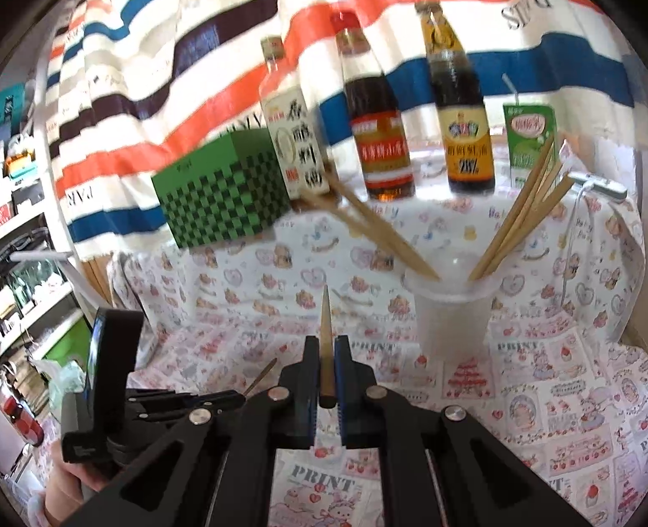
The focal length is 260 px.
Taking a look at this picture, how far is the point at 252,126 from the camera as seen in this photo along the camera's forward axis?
0.38 metres

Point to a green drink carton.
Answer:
(530, 137)

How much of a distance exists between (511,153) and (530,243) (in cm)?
11.0

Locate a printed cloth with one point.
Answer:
[557, 392]

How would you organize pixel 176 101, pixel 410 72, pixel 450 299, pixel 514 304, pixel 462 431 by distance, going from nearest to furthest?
pixel 462 431, pixel 450 299, pixel 410 72, pixel 514 304, pixel 176 101

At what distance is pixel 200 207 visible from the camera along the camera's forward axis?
311 mm

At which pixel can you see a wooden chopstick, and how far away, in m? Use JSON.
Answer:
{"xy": [326, 325], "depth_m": 0.140}

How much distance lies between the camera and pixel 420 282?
20.9 cm

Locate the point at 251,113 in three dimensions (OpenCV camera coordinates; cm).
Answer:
(-12.5, -26.1, 37.4)

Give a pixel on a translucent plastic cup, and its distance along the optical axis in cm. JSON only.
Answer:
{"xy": [453, 321], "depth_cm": 20.2}

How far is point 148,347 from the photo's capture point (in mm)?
365

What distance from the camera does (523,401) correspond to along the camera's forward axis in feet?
0.50

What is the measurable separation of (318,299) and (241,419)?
29.5 cm

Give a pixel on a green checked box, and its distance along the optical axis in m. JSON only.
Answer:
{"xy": [227, 195], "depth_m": 0.291}

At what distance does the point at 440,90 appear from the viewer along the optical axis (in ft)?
0.68

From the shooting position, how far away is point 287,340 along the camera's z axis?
0.33m

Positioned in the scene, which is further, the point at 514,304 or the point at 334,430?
the point at 514,304

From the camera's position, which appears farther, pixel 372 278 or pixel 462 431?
pixel 372 278

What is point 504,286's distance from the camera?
0.26 metres

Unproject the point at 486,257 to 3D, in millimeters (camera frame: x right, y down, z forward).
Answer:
(121, -6, 163)

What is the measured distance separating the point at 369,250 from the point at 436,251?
0.256ft

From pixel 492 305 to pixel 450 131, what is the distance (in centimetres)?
21.9
